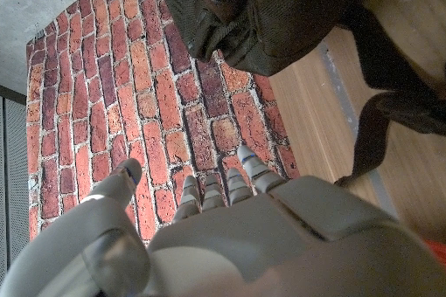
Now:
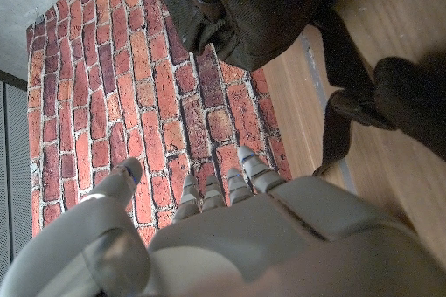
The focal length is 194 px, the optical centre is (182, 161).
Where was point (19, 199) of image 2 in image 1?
[18, 216]
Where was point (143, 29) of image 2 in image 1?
[143, 39]
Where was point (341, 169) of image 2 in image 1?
[372, 181]
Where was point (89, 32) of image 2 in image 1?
[89, 45]
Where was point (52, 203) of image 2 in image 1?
[50, 221]
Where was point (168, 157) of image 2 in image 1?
[172, 169]
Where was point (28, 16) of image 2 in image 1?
[28, 31]
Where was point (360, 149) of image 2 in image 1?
[400, 159]
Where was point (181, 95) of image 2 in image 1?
[184, 105]
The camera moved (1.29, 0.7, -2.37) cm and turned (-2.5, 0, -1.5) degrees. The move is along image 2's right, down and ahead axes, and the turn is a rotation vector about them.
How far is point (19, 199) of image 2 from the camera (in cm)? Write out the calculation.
In image 1: (18, 216)
Lens distortion: small
Corrected for the turn = (18, 216) rotated by (2.5, 0, 1.5) degrees = (19, 203)
Shift in y = 203 - 199 = 4 px, too small to triangulate
Depth ≈ 129.4 cm
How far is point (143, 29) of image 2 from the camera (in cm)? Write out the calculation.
In image 1: (143, 39)
Lens distortion: small, but non-square pixels can throw off triangulation
Depth ≈ 68.6 cm
